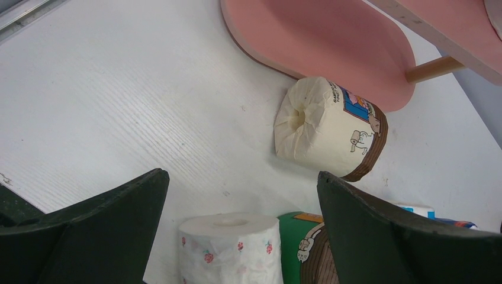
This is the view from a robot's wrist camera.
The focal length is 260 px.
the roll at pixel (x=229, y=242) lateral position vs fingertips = Left: 1.3 cm
